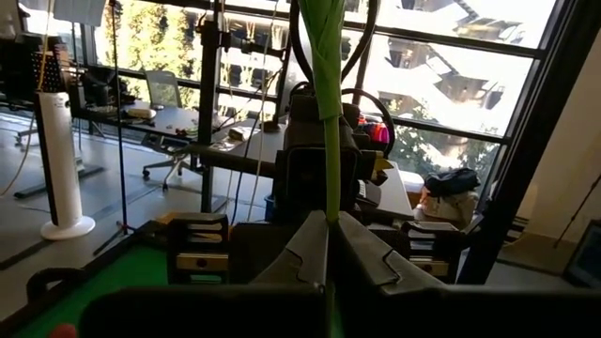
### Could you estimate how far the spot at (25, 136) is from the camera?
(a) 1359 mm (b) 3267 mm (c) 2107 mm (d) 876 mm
(b) 3267 mm

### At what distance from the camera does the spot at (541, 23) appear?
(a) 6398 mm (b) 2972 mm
(b) 2972 mm

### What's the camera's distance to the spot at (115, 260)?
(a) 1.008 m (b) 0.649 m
(b) 0.649 m

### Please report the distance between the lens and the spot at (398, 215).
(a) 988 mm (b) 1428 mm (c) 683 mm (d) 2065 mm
(a) 988 mm

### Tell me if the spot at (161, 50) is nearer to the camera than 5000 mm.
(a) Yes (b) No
(a) Yes

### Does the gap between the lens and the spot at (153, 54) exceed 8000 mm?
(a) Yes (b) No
(b) No

